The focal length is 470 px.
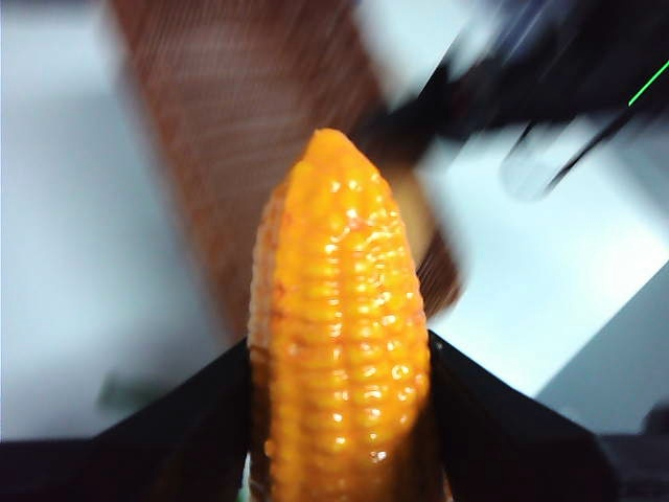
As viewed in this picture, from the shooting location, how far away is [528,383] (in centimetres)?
51.1

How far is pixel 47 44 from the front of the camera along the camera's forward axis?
1.465 ft

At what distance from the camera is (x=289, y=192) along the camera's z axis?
0.349ft

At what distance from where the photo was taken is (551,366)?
540 mm

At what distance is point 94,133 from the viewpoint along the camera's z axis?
42.7cm

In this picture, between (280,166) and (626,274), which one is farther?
(626,274)

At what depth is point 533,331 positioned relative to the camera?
55.6 centimetres

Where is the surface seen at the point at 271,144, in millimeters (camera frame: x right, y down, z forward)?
(-58, -87, 389)

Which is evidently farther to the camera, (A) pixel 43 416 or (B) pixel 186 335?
(B) pixel 186 335

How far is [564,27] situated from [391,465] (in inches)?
10.82

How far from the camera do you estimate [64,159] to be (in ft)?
1.32

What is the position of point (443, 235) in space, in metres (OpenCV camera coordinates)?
(0.070, -0.011, 0.328)

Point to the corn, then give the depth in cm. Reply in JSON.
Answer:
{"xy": [340, 346], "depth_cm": 9.6}

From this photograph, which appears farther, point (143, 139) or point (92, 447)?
point (143, 139)

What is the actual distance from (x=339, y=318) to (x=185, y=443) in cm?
3.6

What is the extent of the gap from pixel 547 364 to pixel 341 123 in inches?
14.04

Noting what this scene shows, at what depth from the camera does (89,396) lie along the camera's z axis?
32.9cm
